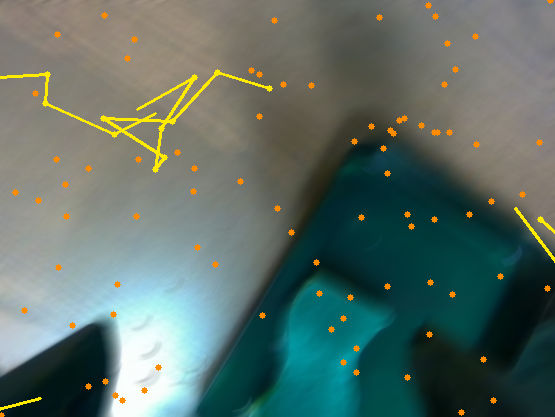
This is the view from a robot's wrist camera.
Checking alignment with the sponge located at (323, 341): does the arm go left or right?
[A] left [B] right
B
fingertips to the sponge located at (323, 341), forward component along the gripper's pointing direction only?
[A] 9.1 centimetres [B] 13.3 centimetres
B
